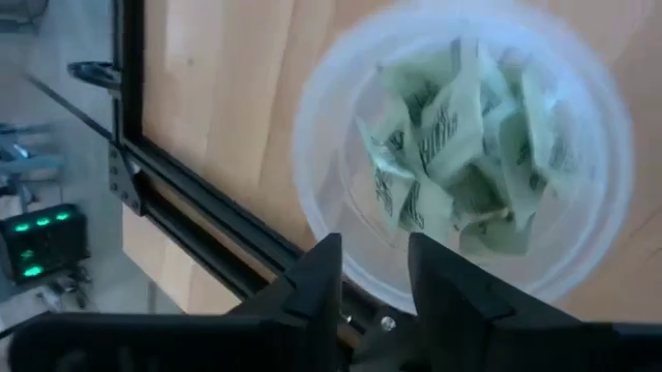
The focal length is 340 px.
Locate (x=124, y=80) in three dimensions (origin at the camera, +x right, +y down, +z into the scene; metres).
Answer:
(-0.195, -0.102, 0.309)

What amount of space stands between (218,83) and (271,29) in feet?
0.223

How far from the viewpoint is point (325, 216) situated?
0.141 metres

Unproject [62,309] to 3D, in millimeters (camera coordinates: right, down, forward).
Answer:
(-2342, 1036, 2860)

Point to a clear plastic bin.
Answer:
(467, 155)

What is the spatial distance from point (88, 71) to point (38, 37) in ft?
8.351

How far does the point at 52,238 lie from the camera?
2.365m

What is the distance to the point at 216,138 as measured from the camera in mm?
286

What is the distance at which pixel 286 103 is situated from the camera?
0.238 metres

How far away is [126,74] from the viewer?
30.9 centimetres

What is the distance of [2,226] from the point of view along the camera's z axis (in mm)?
2178

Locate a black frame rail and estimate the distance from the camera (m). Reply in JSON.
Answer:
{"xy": [222, 213], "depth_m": 0.286}

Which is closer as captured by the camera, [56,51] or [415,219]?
[415,219]

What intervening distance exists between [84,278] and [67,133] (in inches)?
49.14

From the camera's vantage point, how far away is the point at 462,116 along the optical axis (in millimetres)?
110

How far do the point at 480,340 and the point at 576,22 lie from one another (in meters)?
0.153

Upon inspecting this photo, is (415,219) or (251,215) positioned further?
(251,215)

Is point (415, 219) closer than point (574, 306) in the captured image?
Yes

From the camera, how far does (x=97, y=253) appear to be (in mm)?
2471
